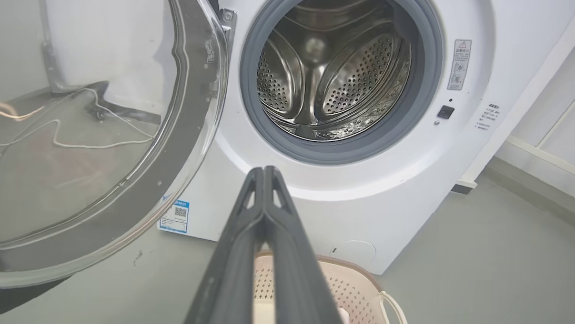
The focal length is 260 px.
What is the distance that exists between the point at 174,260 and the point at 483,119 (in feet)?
2.332

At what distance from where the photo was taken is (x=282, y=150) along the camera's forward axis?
0.528 meters

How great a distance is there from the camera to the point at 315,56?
79.4 centimetres

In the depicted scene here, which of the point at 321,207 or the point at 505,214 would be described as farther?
the point at 505,214

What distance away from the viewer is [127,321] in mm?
486

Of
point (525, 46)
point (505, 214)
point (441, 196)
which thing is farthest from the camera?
point (505, 214)

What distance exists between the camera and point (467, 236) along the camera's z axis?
102.8 cm

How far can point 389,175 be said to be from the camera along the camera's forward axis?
21.91 inches

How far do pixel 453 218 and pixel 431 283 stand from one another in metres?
0.427

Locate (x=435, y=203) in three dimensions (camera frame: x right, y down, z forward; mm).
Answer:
(315, 88, 576)

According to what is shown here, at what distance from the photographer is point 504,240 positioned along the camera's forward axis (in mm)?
1068

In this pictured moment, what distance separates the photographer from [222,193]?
1.852 feet

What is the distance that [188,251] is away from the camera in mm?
646

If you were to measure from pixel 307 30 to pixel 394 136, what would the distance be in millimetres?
431

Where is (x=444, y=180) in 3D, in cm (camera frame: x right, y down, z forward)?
(31.8, 3.9, 54.6)

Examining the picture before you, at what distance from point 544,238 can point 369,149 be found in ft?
3.968

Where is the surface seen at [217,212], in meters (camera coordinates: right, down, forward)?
(-0.165, 0.117, 0.597)

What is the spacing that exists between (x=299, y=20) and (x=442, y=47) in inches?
16.76

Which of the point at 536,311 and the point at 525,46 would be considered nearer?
the point at 525,46

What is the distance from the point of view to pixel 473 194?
132.6 cm

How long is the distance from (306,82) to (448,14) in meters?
0.478

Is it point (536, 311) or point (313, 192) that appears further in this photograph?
point (536, 311)

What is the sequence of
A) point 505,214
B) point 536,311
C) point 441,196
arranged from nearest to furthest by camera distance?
1. point 441,196
2. point 536,311
3. point 505,214
